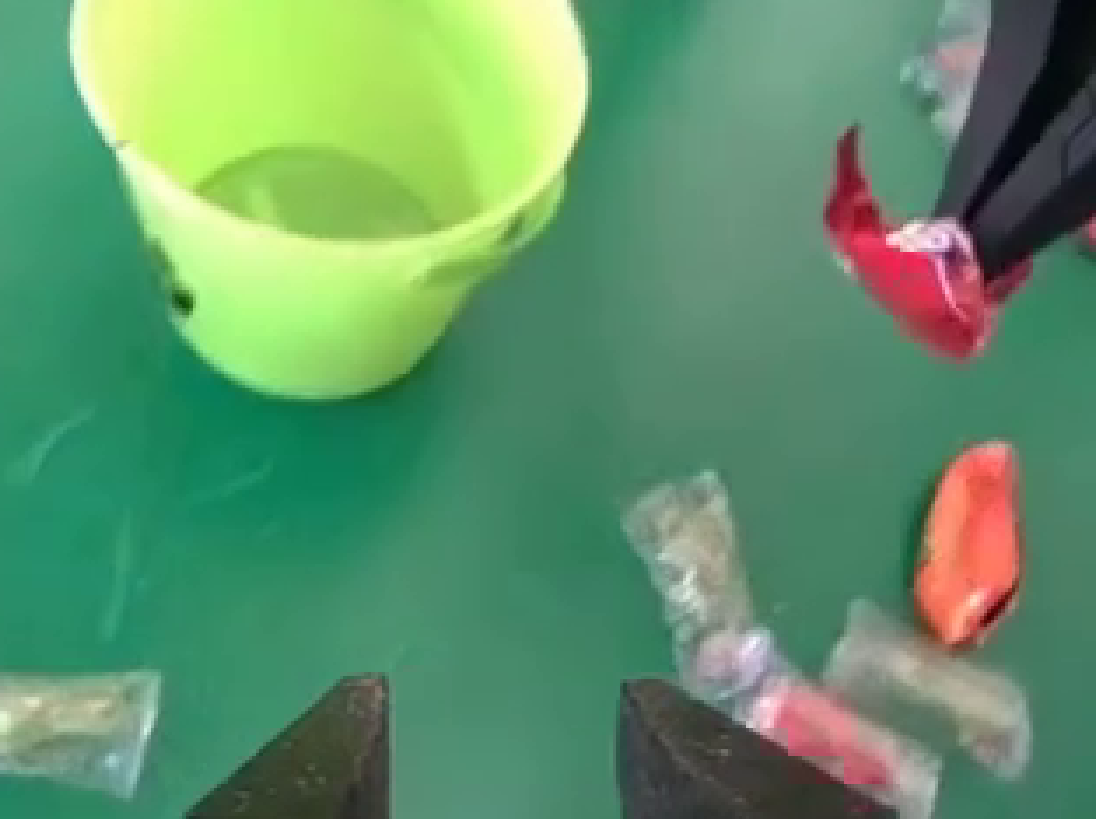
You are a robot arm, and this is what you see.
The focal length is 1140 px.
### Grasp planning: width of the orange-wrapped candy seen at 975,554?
around 3.5 centimeters

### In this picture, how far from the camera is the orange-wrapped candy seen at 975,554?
around 40.4 centimeters

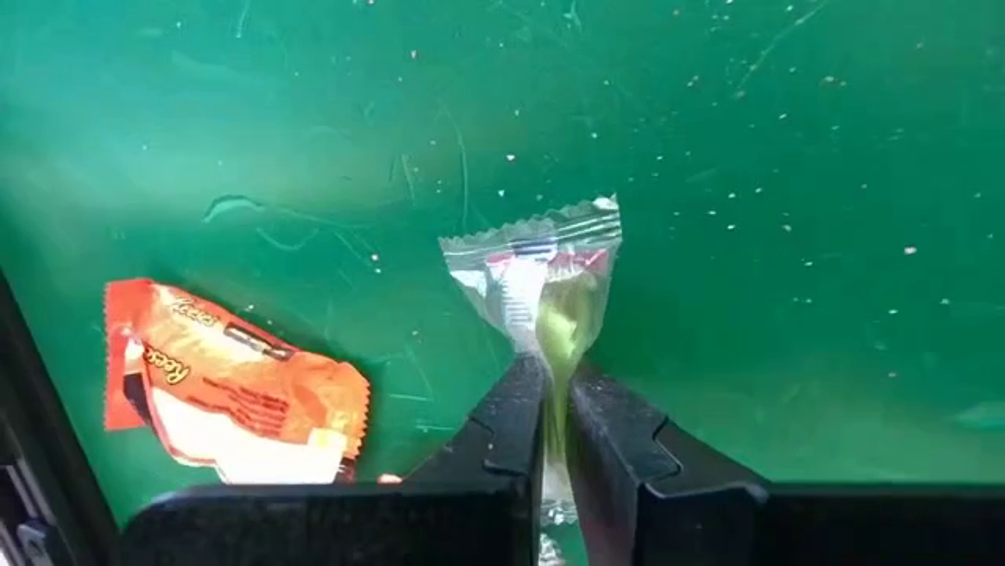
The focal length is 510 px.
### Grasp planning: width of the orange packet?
around 4.5 centimeters

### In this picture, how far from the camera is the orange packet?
around 13.9 centimeters

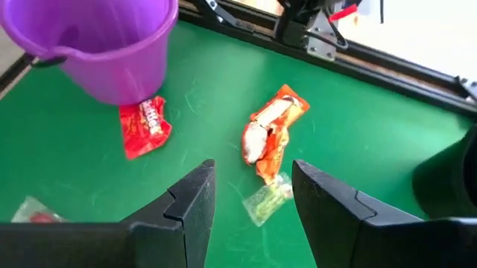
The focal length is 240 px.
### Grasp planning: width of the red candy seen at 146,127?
around 6.1 centimeters

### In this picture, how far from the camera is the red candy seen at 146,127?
around 32.3 centimeters

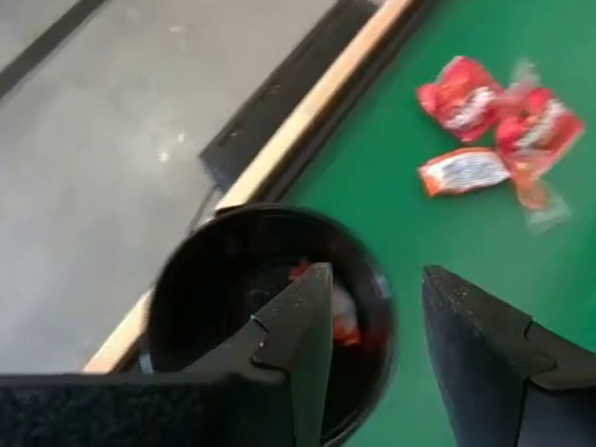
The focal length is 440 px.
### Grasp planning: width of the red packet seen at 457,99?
around 6.9 centimeters

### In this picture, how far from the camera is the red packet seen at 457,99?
around 40.8 centimeters

